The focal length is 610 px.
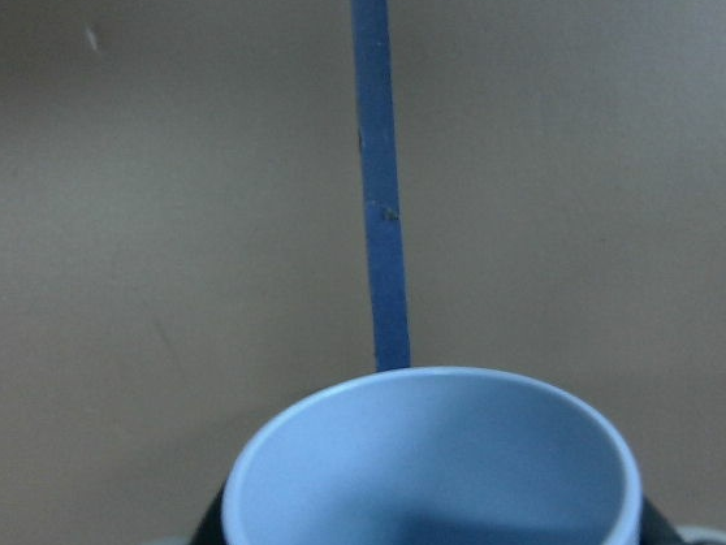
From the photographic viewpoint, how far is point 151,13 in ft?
0.558

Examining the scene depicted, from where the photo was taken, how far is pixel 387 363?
0.589ft

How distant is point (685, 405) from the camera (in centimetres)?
19.0

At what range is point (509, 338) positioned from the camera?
0.183 m

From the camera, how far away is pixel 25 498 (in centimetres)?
17.5

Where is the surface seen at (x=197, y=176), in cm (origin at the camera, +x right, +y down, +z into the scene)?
(-4.7, -2.8, 17.4)

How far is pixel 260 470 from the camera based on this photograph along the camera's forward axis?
147mm

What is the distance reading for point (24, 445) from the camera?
6.87 inches

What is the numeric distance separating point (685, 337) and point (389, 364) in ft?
0.307

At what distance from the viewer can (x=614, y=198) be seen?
0.183 metres

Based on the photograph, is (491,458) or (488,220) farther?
(488,220)

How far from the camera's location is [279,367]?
0.179 metres

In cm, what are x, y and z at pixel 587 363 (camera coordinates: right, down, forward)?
(6.9, 2.8, 18.6)

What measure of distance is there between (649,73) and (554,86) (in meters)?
0.030

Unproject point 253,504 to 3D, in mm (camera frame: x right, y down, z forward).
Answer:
(-24, 51, 134)

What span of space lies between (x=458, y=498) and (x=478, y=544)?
18mm

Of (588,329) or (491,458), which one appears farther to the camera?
(588,329)

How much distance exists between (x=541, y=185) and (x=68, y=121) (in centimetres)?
13.8

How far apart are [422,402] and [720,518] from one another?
111 millimetres
